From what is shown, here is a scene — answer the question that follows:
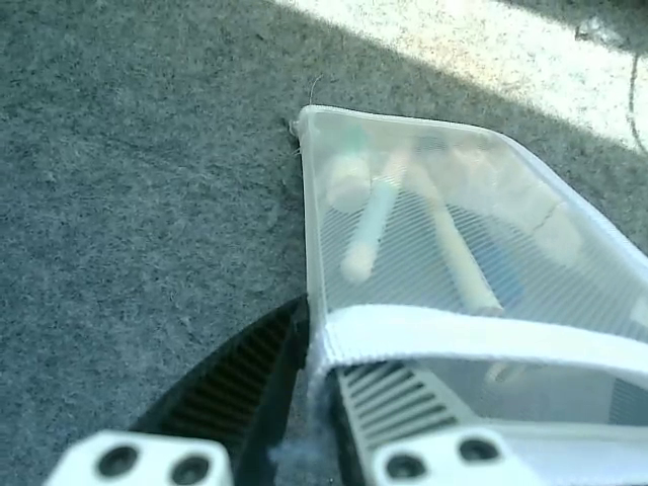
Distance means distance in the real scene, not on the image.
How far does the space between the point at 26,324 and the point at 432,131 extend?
269 mm

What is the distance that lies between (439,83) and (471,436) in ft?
0.855

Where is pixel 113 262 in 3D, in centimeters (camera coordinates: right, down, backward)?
(-12.5, 1.2, -27.4)

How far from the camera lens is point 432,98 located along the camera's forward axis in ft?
0.956

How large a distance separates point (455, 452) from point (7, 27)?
0.341 m

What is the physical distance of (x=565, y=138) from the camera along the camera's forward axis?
29.5 cm

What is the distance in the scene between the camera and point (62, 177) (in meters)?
0.275

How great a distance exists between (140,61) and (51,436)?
23.0 cm

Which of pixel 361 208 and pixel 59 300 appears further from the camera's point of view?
pixel 59 300

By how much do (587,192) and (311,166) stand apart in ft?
0.588

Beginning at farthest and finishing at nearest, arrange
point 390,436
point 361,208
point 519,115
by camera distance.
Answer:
point 519,115 > point 361,208 > point 390,436

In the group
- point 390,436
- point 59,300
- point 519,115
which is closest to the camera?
point 390,436

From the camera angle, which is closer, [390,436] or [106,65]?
[390,436]

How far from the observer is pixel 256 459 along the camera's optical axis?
8.7 centimetres

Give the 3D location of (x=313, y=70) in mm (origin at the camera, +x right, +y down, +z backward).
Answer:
(-6, -109, -288)

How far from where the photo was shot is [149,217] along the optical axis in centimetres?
27.7

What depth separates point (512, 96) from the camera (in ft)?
0.966

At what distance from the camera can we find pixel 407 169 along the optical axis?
10.75 inches

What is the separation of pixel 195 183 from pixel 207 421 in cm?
21.2

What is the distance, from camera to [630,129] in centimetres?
29.8

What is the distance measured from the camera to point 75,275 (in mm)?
272

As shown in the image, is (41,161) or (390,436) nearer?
(390,436)

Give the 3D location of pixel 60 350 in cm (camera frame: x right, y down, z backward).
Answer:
(-15.4, 6.3, -26.9)
